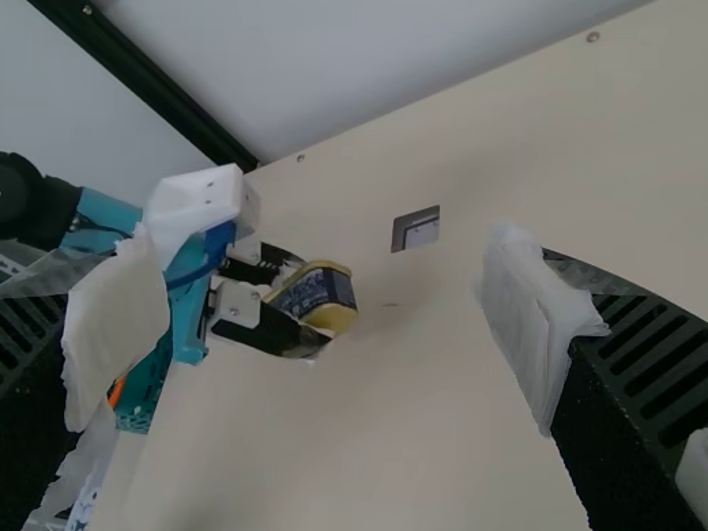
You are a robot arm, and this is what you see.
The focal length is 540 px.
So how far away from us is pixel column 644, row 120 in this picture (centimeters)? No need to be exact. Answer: 51 cm
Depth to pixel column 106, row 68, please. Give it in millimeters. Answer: 775 mm
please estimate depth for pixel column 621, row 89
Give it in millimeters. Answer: 548 mm
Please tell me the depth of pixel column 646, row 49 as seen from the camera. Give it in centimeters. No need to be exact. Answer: 55 cm
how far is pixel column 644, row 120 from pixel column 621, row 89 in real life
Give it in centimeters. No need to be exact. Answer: 5 cm
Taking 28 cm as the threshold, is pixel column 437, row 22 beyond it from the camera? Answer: yes
